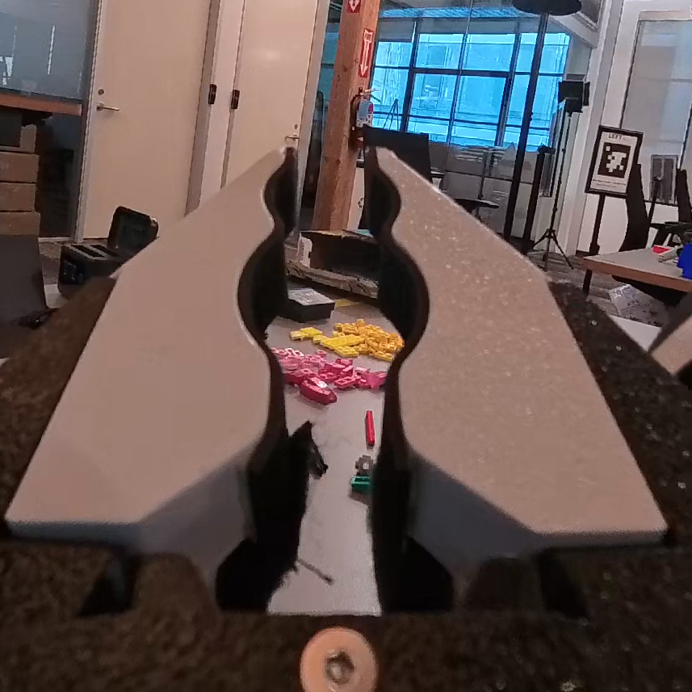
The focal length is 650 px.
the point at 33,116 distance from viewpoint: 171.0 cm
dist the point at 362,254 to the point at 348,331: 24.4 cm
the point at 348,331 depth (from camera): 65.1 cm
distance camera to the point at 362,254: 86.8 cm
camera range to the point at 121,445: 7.4 cm
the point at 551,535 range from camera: 6.8 cm
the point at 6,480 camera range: 7.1 cm
